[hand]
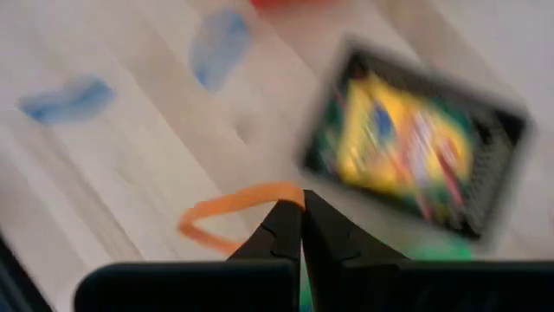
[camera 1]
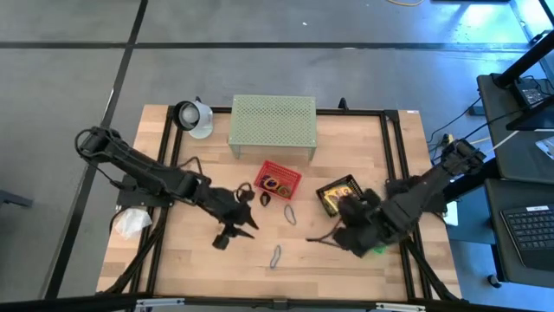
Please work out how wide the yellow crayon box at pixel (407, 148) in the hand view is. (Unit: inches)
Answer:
around 4.0 inches
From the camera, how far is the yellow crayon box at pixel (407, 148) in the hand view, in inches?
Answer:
around 8.7 inches
